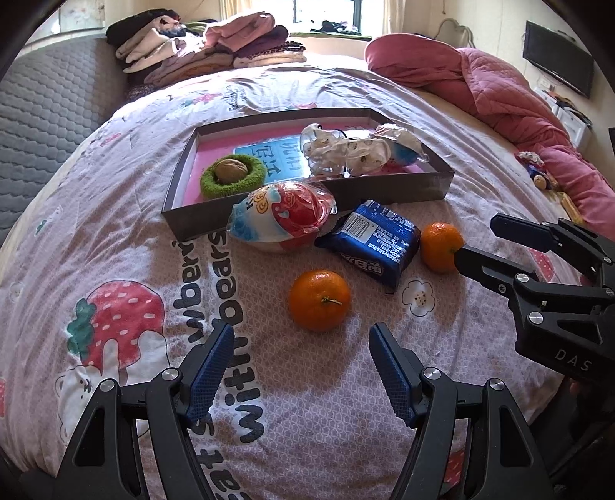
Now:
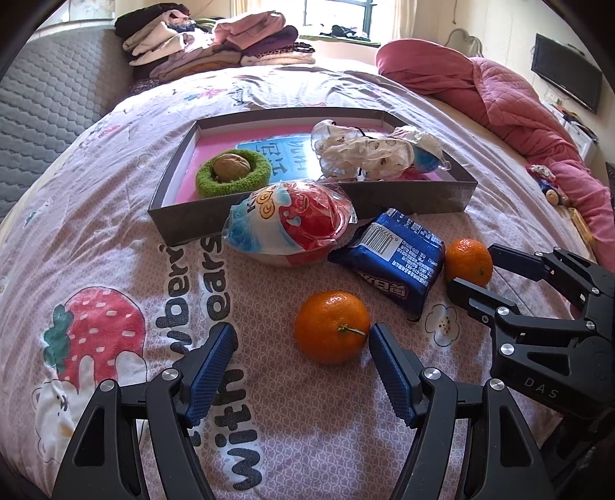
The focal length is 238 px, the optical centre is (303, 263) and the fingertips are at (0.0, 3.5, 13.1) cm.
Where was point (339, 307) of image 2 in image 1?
[322, 283]
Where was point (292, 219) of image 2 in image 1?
[282, 213]
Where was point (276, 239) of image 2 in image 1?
[270, 230]
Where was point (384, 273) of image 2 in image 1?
[362, 253]
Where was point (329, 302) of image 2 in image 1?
[314, 279]
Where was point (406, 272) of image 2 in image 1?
[381, 252]
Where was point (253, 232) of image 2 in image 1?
[251, 224]
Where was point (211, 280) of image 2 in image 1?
[219, 267]
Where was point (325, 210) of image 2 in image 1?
[309, 204]
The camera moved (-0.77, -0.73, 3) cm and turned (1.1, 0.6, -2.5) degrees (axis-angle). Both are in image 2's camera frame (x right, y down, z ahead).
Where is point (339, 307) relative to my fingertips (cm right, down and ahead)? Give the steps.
In image 1: (322, 283)
Lens distortion: small
Without the rotation = (322, 283) rotated by (-1.1, -0.6, 2.5) degrees = (319, 288)
Shift in x = 319 − 339 = -20 px
Pixels from centre = 319 − 303 = 16 px
Depth = (focal length × move right − pixels from centre × move ahead) ÷ shift = (238 × (-0.77) − 16 × 3) ÷ (-20) = (-183.26 − 48) ÷ (-20) = -231.26 ÷ (-20) = 11.6 cm
Right of the camera = (x − centre x) × depth ÷ focal length = (339 − 303) × 11.6 ÷ 238 = 1.8 cm
Down from the camera = (y − centre y) × depth ÷ focal length = (307 − 263) × 11.6 ÷ 238 = 2.1 cm
From the fingertips = (right, down, depth) − fingertips = (1.8, 2.1, 11.6) − (0.0, 3.5, 13.1) = (1.8, -1.4, -1.5) cm
If I closed now, would that point be between the fingertips? maybe
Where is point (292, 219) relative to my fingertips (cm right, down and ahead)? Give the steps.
In image 1: (282, 213)
Lens distortion: small
Without the rotation = (282, 213) rotated by (-1.1, -0.6, 2.5) degrees = (282, 217)
Shift in x = 282 − 292 = -10 px
Pixels from centre = 282 − 303 = -21 px
Depth = (focal length × move right − pixels from centre × move ahead) ÷ shift = (238 × (-0.77) − (-21) × 3) ÷ (-10) = (-183.26 − (-63)) ÷ (-10) = -120.26 ÷ (-10) = 12.0 cm
Right of the camera = (x − centre x) × depth ÷ focal length = (292 − 303) × 12.0 ÷ 238 = -0.6 cm
Down from the camera = (y − centre y) × depth ÷ focal length = (219 − 263) × 12.0 ÷ 238 = -2.2 cm
From the fingertips = (right, down, depth) − fingertips = (-0.6, -2.2, 12.0) − (0.0, 3.5, 13.1) = (-0.6, -5.7, -1.1) cm
If I closed now, would that point be between the fingertips? no
